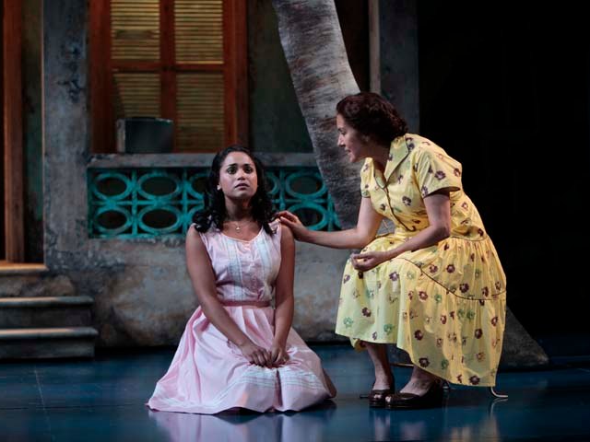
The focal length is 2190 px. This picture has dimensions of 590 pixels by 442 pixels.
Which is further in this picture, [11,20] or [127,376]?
[11,20]

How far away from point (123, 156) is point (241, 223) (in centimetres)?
522

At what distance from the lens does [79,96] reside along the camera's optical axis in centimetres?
1547

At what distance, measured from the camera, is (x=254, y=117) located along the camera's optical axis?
57.5ft

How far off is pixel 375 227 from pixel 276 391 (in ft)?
3.93

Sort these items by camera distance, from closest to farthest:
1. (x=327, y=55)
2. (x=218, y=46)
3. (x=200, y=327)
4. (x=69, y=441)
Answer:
(x=69, y=441) < (x=200, y=327) < (x=327, y=55) < (x=218, y=46)

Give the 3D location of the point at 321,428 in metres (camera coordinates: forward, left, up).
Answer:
(8.75, -0.10, -0.83)

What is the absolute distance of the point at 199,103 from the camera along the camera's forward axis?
1749 centimetres

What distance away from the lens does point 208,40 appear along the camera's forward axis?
688 inches

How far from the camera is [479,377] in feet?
31.9

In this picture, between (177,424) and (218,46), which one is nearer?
(177,424)

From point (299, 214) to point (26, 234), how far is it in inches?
103

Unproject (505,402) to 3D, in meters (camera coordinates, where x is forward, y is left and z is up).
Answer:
(10.05, -0.97, -0.83)

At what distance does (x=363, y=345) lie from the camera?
10123mm

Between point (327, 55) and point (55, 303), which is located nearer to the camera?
point (327, 55)

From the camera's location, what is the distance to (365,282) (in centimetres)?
983

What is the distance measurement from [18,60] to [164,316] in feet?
10.3

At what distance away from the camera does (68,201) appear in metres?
15.5

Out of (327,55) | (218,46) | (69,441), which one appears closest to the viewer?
(69,441)

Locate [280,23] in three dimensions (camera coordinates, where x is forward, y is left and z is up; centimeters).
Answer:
(1260, 8, 114)

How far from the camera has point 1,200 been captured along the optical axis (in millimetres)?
19908

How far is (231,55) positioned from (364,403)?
7.78 m

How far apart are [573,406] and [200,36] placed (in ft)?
27.0
